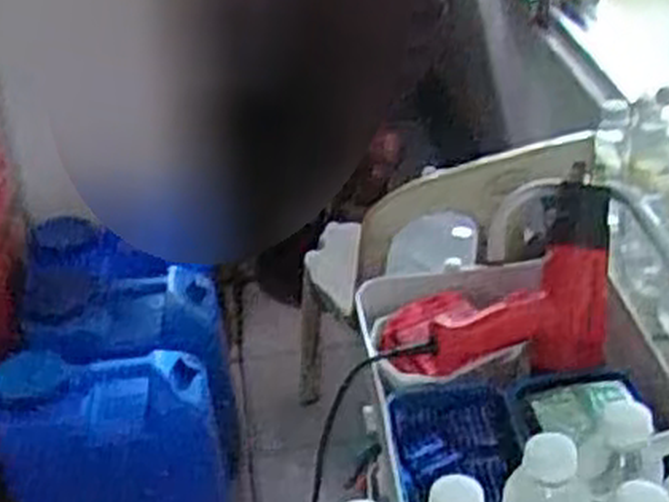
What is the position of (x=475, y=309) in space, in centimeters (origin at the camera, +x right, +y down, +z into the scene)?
(15.2, 6.4, 113.0)

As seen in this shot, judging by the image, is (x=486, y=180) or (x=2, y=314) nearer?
(x=486, y=180)

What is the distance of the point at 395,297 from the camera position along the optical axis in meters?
1.229

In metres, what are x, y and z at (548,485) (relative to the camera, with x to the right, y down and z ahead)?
(0.135, 0.148, 0.657)

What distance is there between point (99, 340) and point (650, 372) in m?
0.970

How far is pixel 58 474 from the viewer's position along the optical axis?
169.0cm

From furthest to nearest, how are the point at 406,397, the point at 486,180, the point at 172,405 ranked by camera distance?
the point at 172,405, the point at 486,180, the point at 406,397

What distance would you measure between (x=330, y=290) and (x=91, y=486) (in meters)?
0.526

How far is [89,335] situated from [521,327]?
0.874 metres

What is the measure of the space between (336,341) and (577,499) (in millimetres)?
1411

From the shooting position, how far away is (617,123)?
4.203 ft

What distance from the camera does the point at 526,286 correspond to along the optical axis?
113.4 centimetres

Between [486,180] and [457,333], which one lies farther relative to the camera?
[486,180]

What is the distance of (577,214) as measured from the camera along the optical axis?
1.293 metres

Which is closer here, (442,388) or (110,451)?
(442,388)

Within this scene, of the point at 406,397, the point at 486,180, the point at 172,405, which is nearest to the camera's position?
the point at 406,397

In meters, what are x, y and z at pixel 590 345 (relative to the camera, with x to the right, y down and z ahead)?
(0.266, 0.098, 1.086)

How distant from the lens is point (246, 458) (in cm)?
209.8

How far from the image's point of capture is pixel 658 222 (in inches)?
43.70

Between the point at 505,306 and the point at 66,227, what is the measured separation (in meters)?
1.124

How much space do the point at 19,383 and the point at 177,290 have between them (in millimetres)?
314

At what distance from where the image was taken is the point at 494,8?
2268mm

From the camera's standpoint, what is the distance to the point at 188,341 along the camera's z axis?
1805mm
